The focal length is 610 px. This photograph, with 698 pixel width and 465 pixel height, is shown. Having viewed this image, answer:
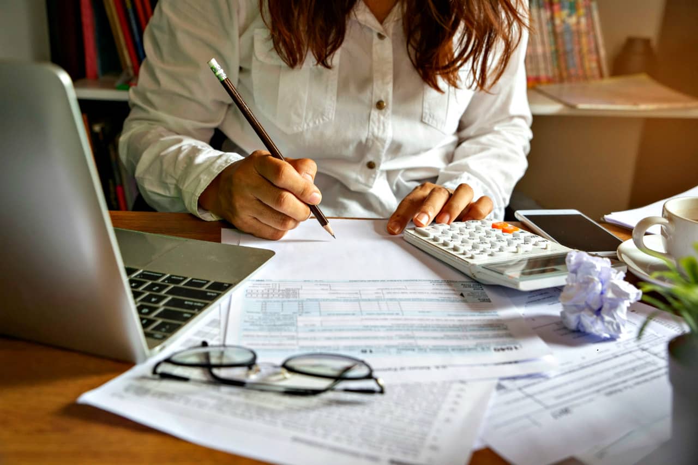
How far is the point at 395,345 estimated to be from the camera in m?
0.52

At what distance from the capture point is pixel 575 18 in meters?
1.66

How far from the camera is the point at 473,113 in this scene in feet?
3.90

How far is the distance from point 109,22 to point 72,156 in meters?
1.29

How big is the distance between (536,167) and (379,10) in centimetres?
100

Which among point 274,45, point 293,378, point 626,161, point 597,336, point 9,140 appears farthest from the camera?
point 626,161

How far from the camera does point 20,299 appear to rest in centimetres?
47

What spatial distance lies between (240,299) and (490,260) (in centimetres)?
28

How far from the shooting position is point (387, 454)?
1.29ft

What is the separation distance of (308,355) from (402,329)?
0.11 m

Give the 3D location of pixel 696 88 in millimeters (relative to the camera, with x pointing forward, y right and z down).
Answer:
(1936, 1110, -459)

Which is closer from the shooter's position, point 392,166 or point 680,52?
point 392,166

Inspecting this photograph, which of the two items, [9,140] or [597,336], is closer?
[9,140]

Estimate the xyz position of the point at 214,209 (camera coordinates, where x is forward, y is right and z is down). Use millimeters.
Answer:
(829, -185, -32)

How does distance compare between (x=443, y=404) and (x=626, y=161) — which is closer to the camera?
(x=443, y=404)

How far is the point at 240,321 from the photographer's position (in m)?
0.55

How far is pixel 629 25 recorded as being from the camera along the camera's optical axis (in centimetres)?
189

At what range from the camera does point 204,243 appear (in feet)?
2.33

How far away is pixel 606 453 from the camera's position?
41 centimetres

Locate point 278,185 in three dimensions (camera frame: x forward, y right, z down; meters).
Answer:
(0.76, -0.09, -0.06)

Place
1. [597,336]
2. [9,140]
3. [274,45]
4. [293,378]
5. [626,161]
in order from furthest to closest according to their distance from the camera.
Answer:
[626,161] > [274,45] > [597,336] > [293,378] > [9,140]

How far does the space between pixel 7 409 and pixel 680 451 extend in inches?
18.3

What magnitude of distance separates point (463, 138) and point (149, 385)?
90 centimetres
